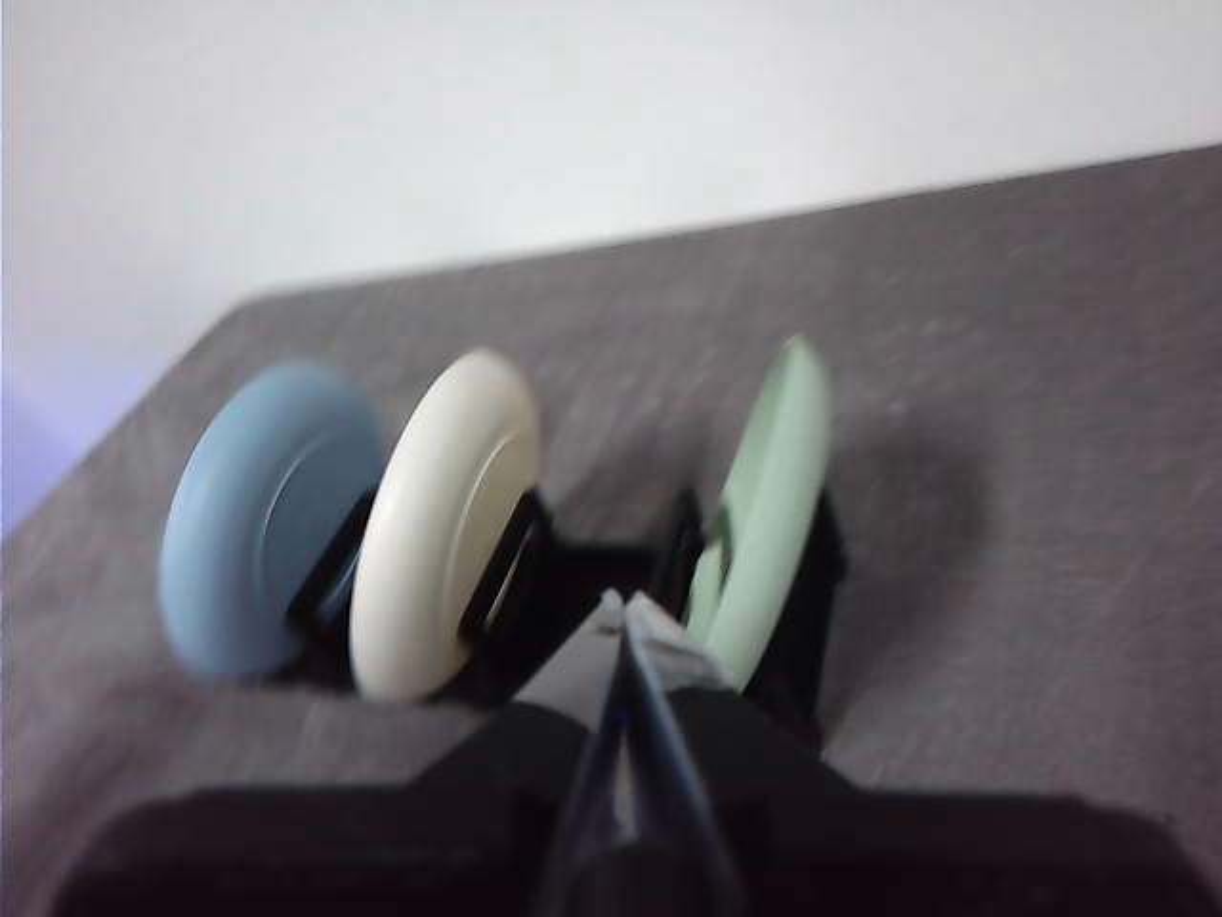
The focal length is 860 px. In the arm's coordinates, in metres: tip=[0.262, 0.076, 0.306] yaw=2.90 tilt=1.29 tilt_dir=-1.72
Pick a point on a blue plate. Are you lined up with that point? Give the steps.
Blue plate: pixel (258, 516)
Spot straight below the gripper: below the picture
Error right in the picture ≈ -0.240 m
Error up in the picture ≈ 0.245 m
Picture right, in the arm's axes = (cos(yaw), sin(yaw)) = (cos(2.90), sin(2.90)) = (-0.971, 0.239)
Picture up, in the arm's axes = (-sin(yaw), cos(yaw)) = (-0.239, -0.971)
Move = error right × picture right + error up × picture up = -0.240 × (-0.971, 0.239) + 0.245 × (-0.239, -0.971) = (0.174, -0.295) m
Goal = tip + move = (0.262, 0.076) + (0.174, -0.295) = (0.436, -0.219) m
Length of the move = √(0.174² + (-0.295)²) = 0.342 m
Lined up (within 0.02 m)? 0.342 ≥ 0.02, so no
